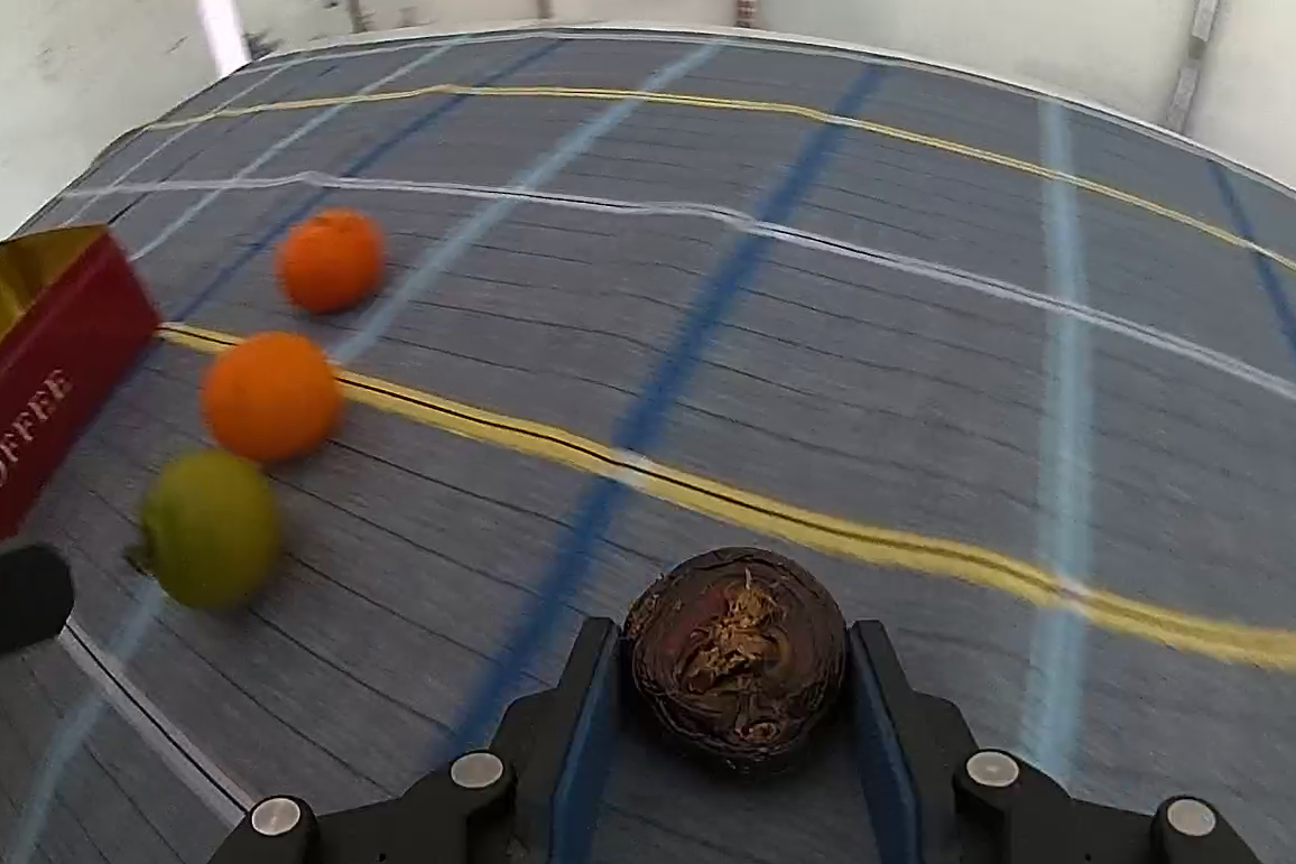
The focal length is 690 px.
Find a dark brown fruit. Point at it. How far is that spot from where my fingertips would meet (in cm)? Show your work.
Where the fingertips would meet: at (732, 651), depth ≈ 12.9 cm
Dark brown fruit: at (738, 640), depth ≈ 9.9 cm
Ahead = object depth - fingertip depth = 9.9 - 12.9 = -3.0 cm
Right of the fingertips ≈ 0.1 cm
Down from the fingertips ≈ -1.0 cm
Straight-line distance = sqrt(ahead^2 + right^2 + down^2) = sqrt((-3.0)^2 + 0.1^2 + (-1.0)^2) = 3.2 cm
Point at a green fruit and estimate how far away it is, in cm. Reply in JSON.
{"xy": [209, 518], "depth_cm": 11.1}
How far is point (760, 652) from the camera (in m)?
0.098
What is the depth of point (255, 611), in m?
0.129
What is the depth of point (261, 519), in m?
0.120
